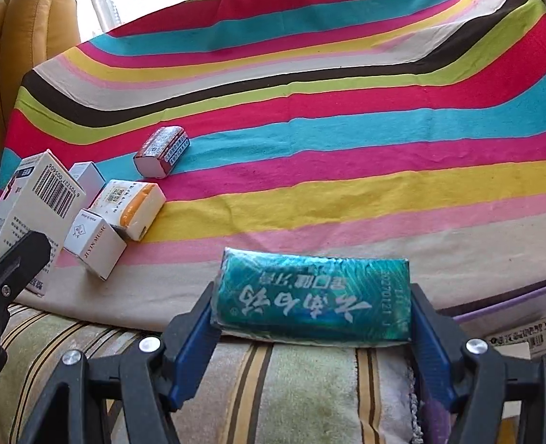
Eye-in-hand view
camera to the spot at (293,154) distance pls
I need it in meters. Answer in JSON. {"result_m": 0.276}
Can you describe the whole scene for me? A shiny teal packet sits between the dark fingers of a gripper in the foreground. Behind it is a cloth with bright stripes in red, blue, yellow, pink, green and black, with a few small boxes and packs toward the left. Beneath the packet is a paler striped fabric, and something with a purple edge is partly visible at the right.
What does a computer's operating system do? It manages the computer's hardware and lets other programs run on it.
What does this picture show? A dark gripper is around a shiny teal packet with white lettering, in front of a colorful striped cloth with several small boxes and packs on it.
